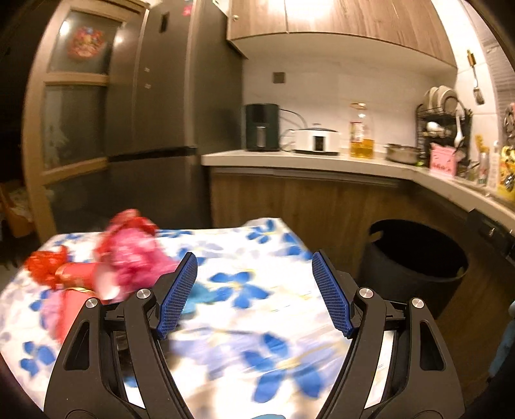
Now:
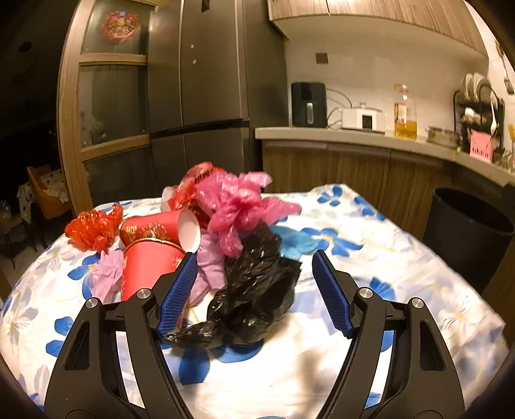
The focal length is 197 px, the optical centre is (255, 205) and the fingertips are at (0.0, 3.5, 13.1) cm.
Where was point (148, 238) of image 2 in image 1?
[74, 288]
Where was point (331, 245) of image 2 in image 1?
[234, 294]
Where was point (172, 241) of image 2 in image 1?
[93, 290]
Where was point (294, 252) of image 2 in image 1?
[192, 302]
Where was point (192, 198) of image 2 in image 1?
[110, 250]
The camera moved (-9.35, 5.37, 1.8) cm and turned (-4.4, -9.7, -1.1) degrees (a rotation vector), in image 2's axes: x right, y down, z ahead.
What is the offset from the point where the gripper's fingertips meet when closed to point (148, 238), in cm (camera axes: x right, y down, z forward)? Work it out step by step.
Same point in image 1: (74, 288)
Lens distortion: too large to triangulate
Depth: about 18.0 cm
Right of the camera: about -11.0 cm
Down from the camera: about 3.4 cm
Offset = (right, down, depth) - fingertips = (-11.0, 3.4, 18.0) - (0.0, 3.5, 13.1) = (-11.0, -0.1, 4.9) cm
Between the fingers? no
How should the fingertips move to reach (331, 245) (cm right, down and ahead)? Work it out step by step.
Same point in image 1: (234, 294)
Lens distortion: too large to triangulate
Depth: about 26.3 cm
Right of the camera: about 10.9 cm
Down from the camera: about 5.7 cm
Offset = (right, down, depth) - fingertips = (10.9, 5.7, 26.3) - (0.0, 3.5, 13.1) = (10.9, 2.2, 13.2) cm
Between the fingers? no
